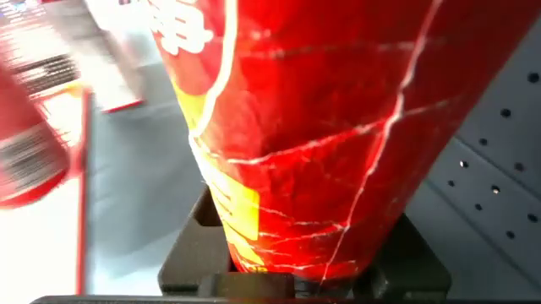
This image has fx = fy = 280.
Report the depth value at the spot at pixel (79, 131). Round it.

Approximately 32 centimeters.

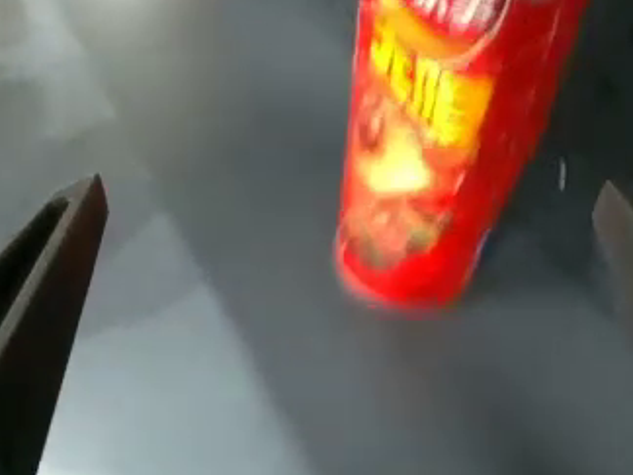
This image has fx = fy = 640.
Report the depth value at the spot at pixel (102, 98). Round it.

Approximately 37 centimeters.

